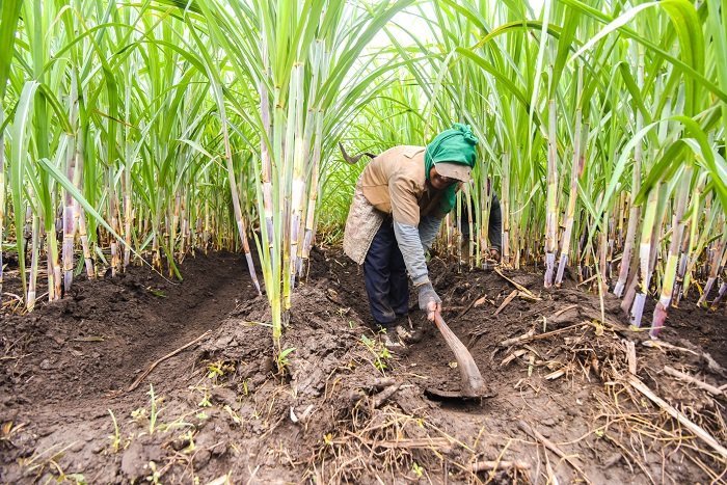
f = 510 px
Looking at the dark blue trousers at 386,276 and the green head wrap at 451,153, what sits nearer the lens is the green head wrap.
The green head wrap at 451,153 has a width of 0.22 meters.
